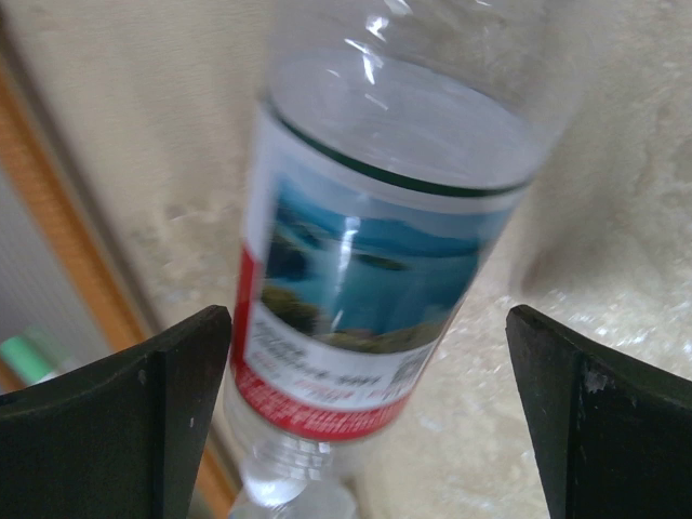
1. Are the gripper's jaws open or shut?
open
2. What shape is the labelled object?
roughly cylindrical
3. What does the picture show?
A clear plastic bottle with a scenic blue, white and red label is seen between two black gripper fingers, with a beige mottled surface behind it.
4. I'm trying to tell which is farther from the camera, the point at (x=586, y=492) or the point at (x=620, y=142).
Comparing the point at (x=620, y=142) and the point at (x=586, y=492), the more distant object is the point at (x=620, y=142).
